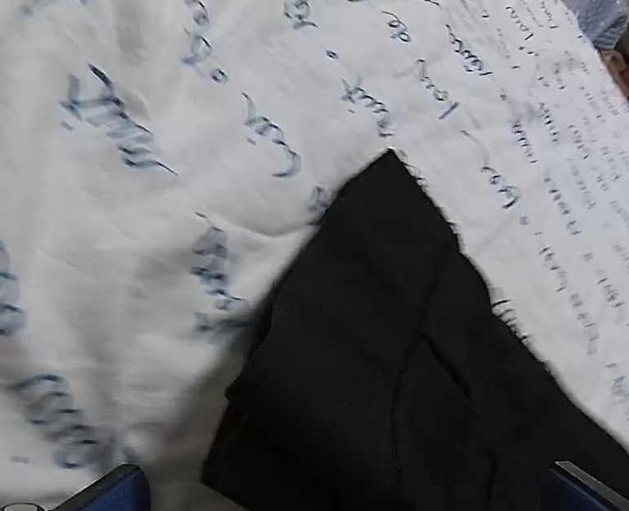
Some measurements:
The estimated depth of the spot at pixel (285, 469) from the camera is 6.0 in.
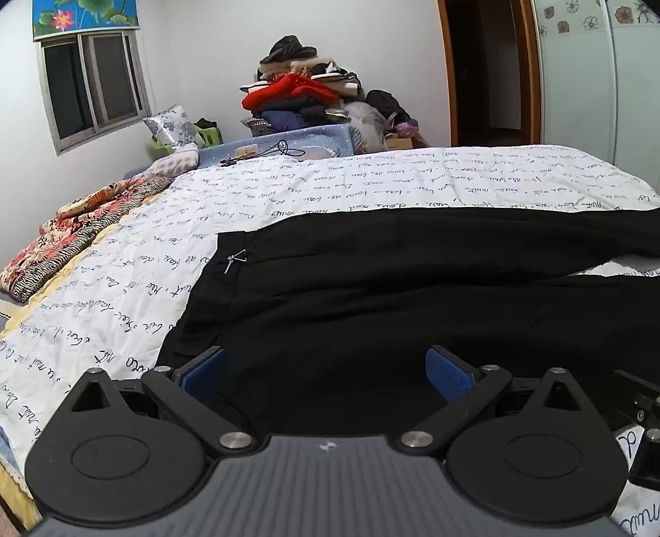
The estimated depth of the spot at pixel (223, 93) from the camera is 101.5 in.
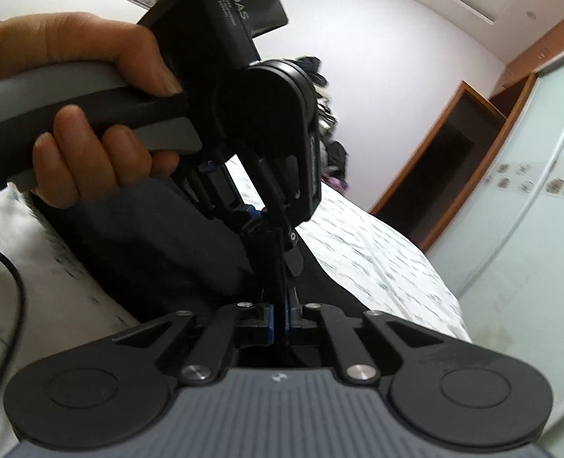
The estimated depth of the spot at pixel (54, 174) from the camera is 3.6 in.
